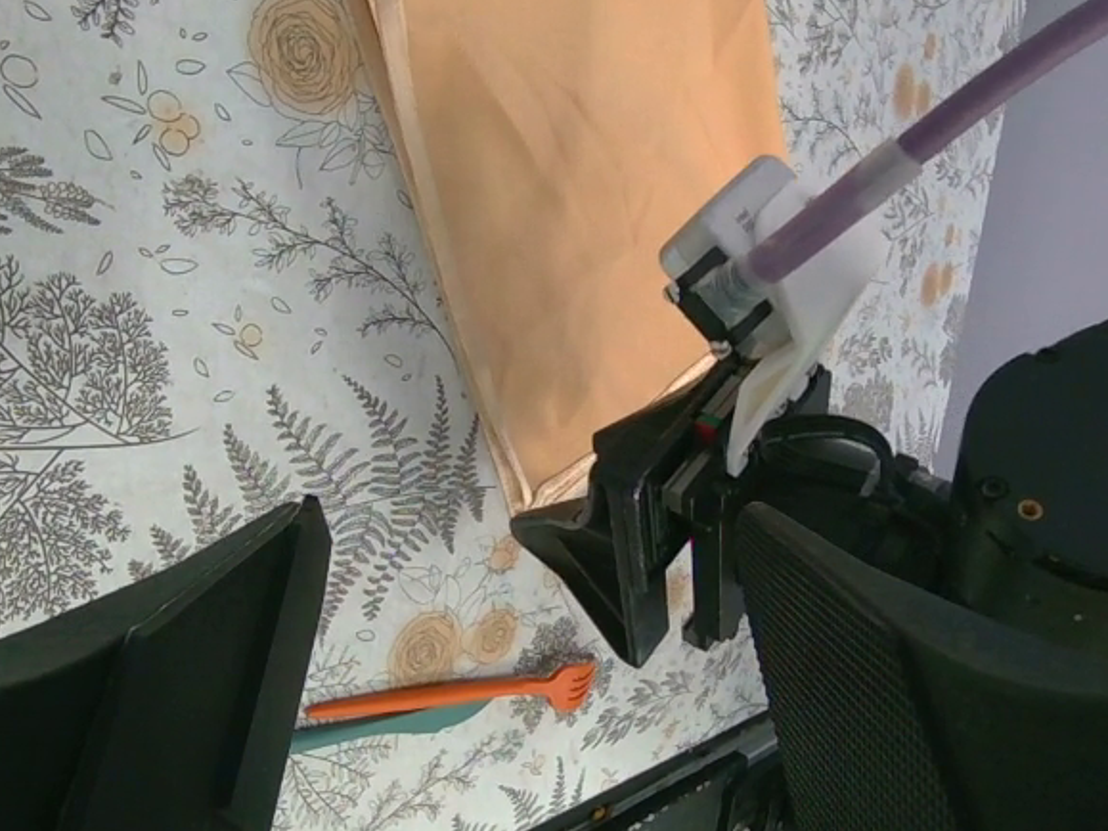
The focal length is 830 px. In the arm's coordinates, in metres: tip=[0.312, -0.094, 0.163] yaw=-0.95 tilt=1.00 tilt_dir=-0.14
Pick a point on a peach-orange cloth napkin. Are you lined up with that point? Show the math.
Peach-orange cloth napkin: pixel (571, 67)
Spot straight below the gripper: (168, 393)
Error right in the picture: about 0.174 m
Error up in the picture: about 0.115 m
Picture right, in the arm's axes = (cos(yaw), sin(yaw)) = (cos(-0.95), sin(-0.95)) = (0.582, -0.813)
Picture up, in the arm's axes = (-sin(yaw), cos(yaw)) = (0.813, 0.582)
Move = error right * picture right + error up * picture up = 0.174 * (0.582, -0.813) + 0.115 * (0.813, 0.582) = (0.195, -0.075) m
Target = tip + move = (0.312, -0.094) + (0.195, -0.075) = (0.507, -0.169) m
Length of the move = sqrt(0.195^2 + (-0.075)^2) = 0.209 m
Lined up (within 0.02 m)? 0.209 >= 0.02, so no
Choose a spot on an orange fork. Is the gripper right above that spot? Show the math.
Orange fork: pixel (565, 686)
Spot straight below the gripper: (168, 393)
Error right in the picture: about 0.175 m
Error up in the picture: about -0.172 m
Picture right, in the arm's axes = (cos(yaw), sin(yaw)) = (cos(-0.95), sin(-0.95)) = (0.582, -0.813)
Picture up, in the arm's axes = (-sin(yaw), cos(yaw)) = (0.813, 0.582)
Move = error right * picture right + error up * picture up = 0.175 * (0.582, -0.813) + (-0.172) * (0.813, 0.582) = (-0.038, -0.242) m
Target = tip + move = (0.312, -0.094) + (-0.038, -0.242) = (0.274, -0.336) m
Length of the move = sqrt((-0.038)^2 + (-0.242)^2) = 0.245 m
Lined up (within 0.02 m)? 0.245 >= 0.02, so no
